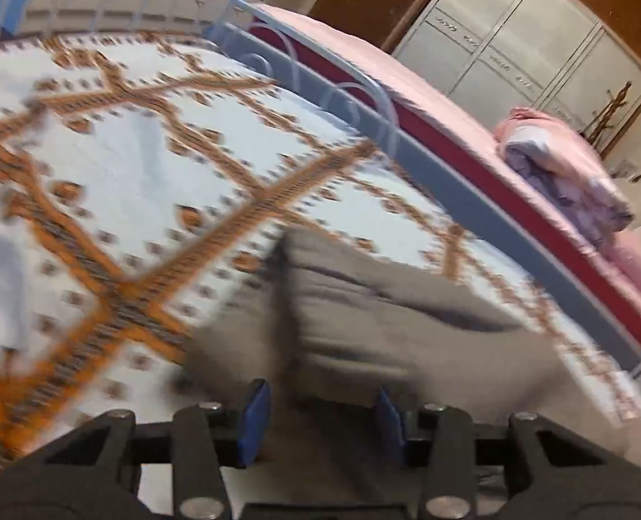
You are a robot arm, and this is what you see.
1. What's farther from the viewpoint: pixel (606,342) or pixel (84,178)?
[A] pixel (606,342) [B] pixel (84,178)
[A]
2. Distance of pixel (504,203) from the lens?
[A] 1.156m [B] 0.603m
[A]
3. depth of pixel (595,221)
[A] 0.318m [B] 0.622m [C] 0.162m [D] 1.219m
[D]
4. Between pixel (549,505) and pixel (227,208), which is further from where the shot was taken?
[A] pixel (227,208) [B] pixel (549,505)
[A]
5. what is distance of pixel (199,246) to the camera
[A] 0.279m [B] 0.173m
[A]
